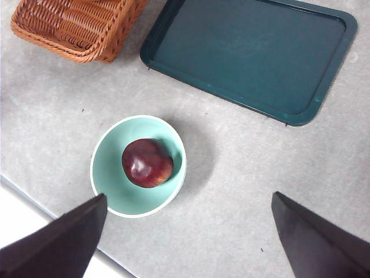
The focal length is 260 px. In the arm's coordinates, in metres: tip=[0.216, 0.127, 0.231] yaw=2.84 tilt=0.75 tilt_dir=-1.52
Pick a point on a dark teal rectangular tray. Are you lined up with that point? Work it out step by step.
Dark teal rectangular tray: pixel (254, 52)
Where the gripper would land if it went straight down: (241, 216)
Gap right in the picture ≈ 0.029 m
Gap up in the picture ≈ 0.215 m
Picture right, in the arm's axes = (cos(yaw), sin(yaw)) = (cos(2.84), sin(2.84)) = (-0.955, 0.297)
Picture up, in the arm's axes = (-sin(yaw), cos(yaw)) = (-0.297, -0.955)
Move = gap right × picture right + gap up × picture up = 0.029 × (-0.955, 0.297) + 0.215 × (-0.297, -0.955) = (-0.092, -0.197) m
Target = tip + move = (0.216, 0.127) + (-0.092, -0.197) = (0.124, -0.070) m
Length of the move = √((-0.092)² + (-0.197)²) = 0.217 m
Lined up (within 0.02 m)? 0.217 ≥ 0.02, so no
